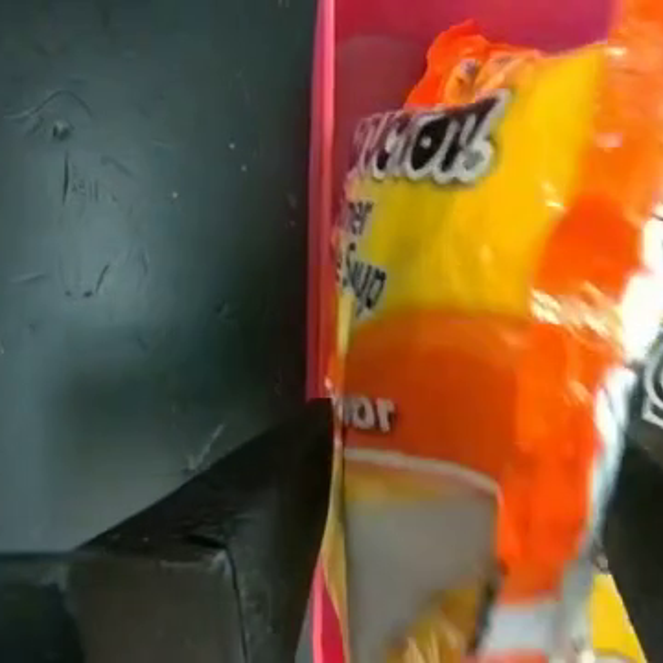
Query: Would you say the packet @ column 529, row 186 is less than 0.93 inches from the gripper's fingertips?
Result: No
